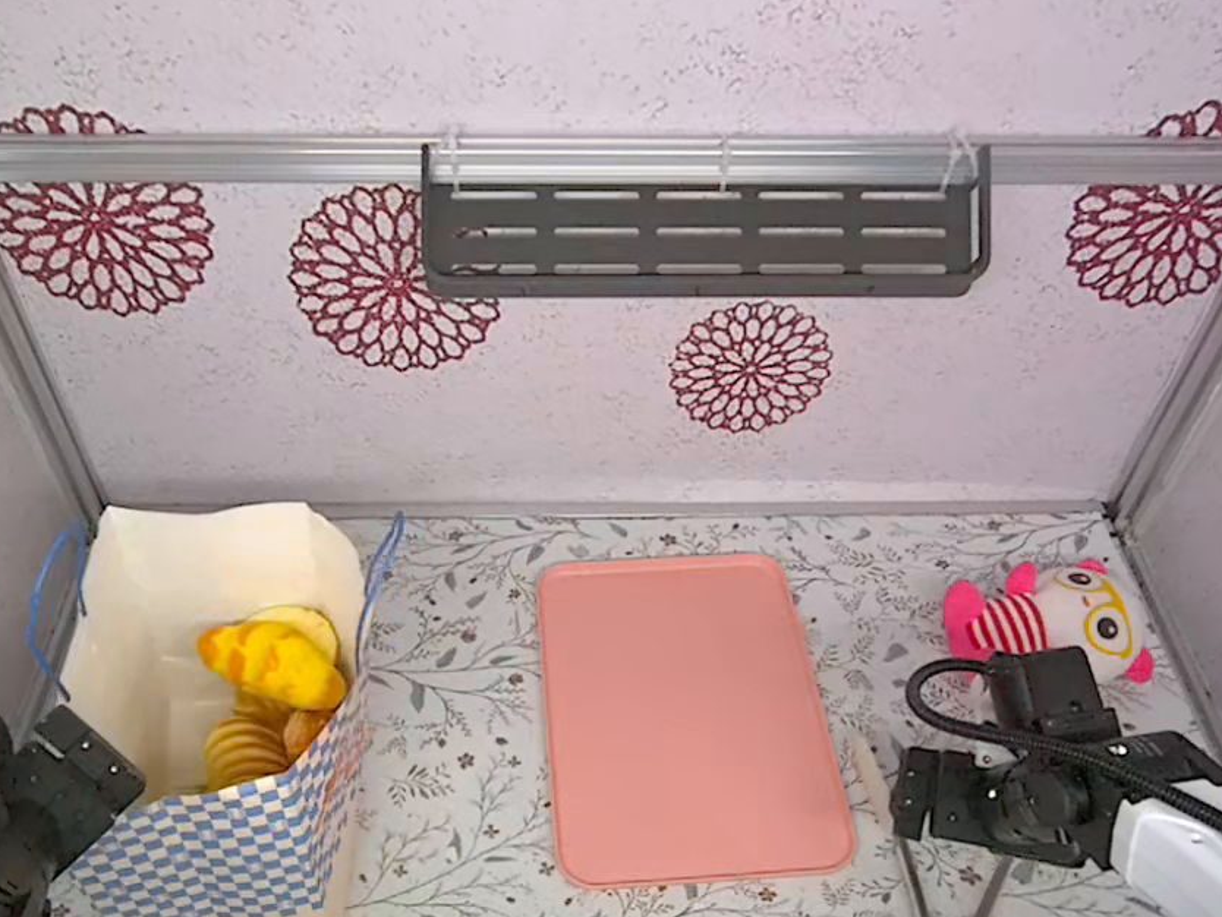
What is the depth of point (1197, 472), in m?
1.182
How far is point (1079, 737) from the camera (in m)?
0.677
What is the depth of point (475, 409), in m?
1.174
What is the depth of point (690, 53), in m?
0.898
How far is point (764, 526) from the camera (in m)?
1.236
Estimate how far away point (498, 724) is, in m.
1.062
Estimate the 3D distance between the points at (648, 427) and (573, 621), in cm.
23.9
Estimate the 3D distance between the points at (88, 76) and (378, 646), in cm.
56.7
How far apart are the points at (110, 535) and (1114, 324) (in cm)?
97.5
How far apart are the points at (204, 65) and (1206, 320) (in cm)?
97.0
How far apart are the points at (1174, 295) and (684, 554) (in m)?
0.549
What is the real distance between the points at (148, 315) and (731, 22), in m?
0.613
